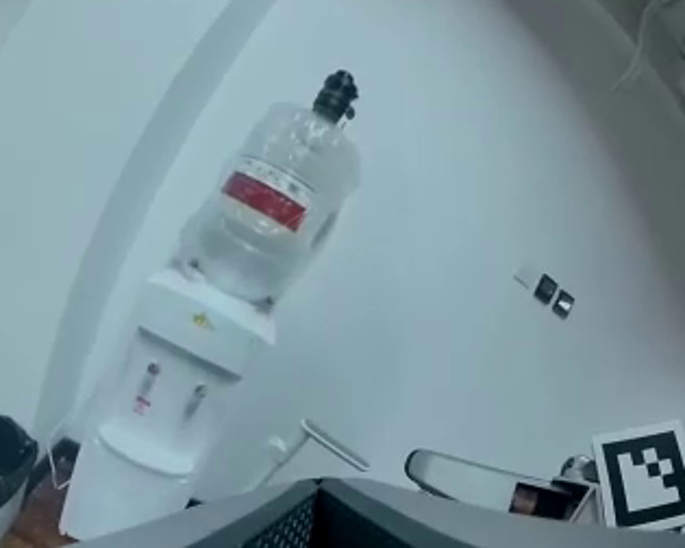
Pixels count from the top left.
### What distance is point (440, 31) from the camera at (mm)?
1007 millimeters

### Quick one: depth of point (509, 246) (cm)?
112.1 centimeters

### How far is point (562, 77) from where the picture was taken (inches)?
44.9 inches

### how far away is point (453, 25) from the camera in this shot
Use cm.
101.6 centimeters

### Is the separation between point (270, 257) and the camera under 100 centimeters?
yep

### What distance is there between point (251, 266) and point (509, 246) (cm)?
90.4 centimeters

